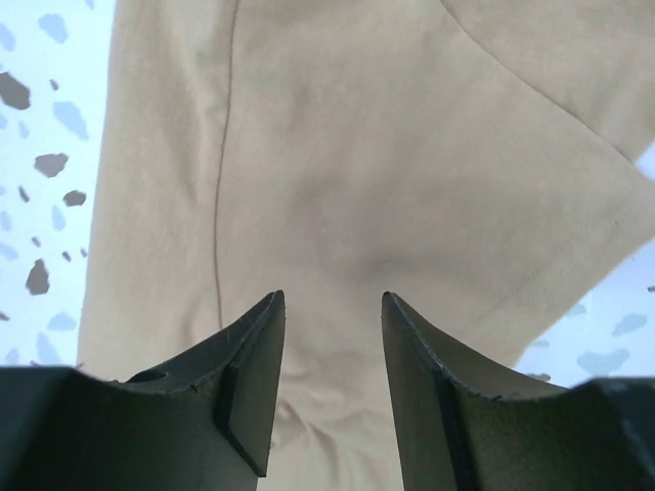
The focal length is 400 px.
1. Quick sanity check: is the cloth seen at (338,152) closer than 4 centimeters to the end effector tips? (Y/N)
N
